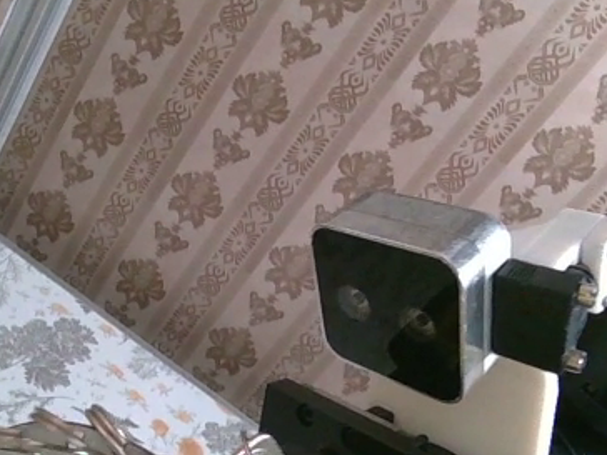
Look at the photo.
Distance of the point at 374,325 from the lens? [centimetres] It's roughly 16.0 cm from the lens.
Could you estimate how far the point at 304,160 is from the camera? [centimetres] Maybe 71.4 cm.
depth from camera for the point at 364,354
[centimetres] The point at 364,354 sits about 16.7 cm away.
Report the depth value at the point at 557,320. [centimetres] The camera is 14.3 cm from the point at 557,320.
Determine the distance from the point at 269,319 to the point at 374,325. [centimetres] Estimated: 62.5 cm.
